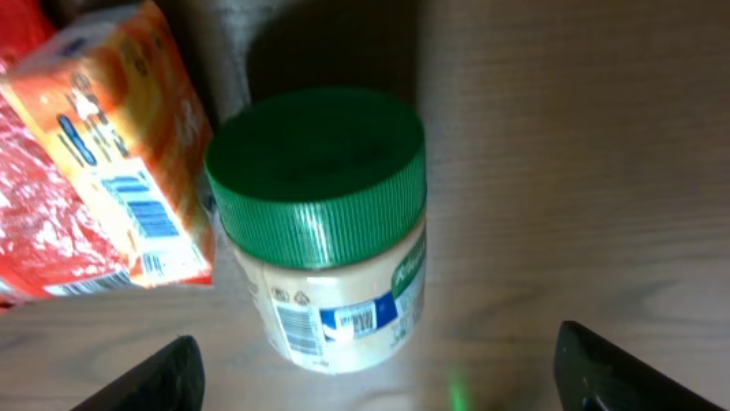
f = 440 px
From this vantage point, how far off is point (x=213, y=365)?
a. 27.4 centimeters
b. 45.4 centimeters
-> a. 27.4 centimeters
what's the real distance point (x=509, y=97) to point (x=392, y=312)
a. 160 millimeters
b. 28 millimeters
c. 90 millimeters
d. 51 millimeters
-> c. 90 millimeters
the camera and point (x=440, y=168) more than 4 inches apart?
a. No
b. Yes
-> b. Yes
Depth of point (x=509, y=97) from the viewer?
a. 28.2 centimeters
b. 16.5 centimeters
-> b. 16.5 centimeters
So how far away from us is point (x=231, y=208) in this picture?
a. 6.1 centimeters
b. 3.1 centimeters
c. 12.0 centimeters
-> c. 12.0 centimeters
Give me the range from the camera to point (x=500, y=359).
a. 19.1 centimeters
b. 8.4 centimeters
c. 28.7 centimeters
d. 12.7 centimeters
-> c. 28.7 centimeters
